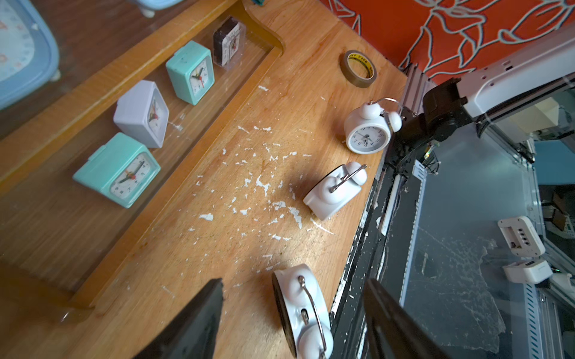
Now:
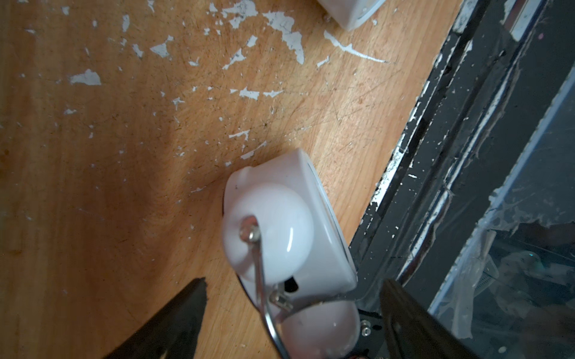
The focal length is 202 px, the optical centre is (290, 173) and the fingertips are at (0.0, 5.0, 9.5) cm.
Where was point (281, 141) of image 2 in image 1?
[287, 263]
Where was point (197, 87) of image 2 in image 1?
[254, 230]
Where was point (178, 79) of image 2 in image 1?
[247, 224]
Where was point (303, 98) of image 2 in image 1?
[300, 243]
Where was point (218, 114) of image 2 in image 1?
[260, 244]
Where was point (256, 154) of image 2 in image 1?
[274, 268]
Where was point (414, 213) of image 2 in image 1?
[355, 324]
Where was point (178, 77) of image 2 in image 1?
[247, 224]
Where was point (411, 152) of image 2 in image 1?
[349, 281]
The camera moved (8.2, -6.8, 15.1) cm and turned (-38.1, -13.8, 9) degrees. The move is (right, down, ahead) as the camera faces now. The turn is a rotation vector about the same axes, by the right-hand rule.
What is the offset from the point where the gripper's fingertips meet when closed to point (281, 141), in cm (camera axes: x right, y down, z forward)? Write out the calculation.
Same point in image 1: (287, 263)
Lens distortion: small
With the camera's turn undone = (287, 263) rotated by (38.1, 13.8, -9) degrees = (340, 118)
Shift in x = 340 - 281 = 59 px
Pixels from centre = 340 - 290 = 50 px
Depth = (focal length * move right - pixels from centre * move ahead) / shift = (202 * 8.2 - 50 * 15.1) / 59 = (1656.4 - 755) / 59 = 901.4 / 59 = 15.3 cm
Right of the camera = (x - centre x) * depth / focal length = (281 - 290) * 15.3 / 202 = -0.7 cm
Down from the camera = (y - centre y) * depth / focal length = (141 - 173) * 15.3 / 202 = -2.4 cm
From the fingertips = (right, down, depth) - fingertips = (-0.7, -2.4, 15.3) - (0.0, 5.0, 9.5) = (-0.7, -7.4, 5.8) cm
If I closed now, would that point be between the fingertips? no
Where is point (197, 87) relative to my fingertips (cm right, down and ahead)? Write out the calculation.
Same point in image 1: (254, 230)
Lens distortion: small
With the camera's turn undone = (254, 230) rotated by (38.1, 13.8, -9) degrees = (303, 91)
Shift in x = 303 - 197 = 106 px
Pixels from centre = 303 - 290 = 13 px
Depth = (focal length * move right - pixels from centre * move ahead) / shift = (202 * 8.2 - 13 * 15.1) / 106 = (1656.4 - 196.3) / 106 = 1460.1 / 106 = 13.8 cm
Right of the camera ~ -6.4 cm
Down from the camera ~ -5.5 cm
From the fingertips = (right, down, depth) - fingertips = (-6.4, -5.5, 13.8) - (0.0, 5.0, 9.5) = (-6.4, -10.5, 4.3) cm
If I closed now, would that point be between the fingertips? no
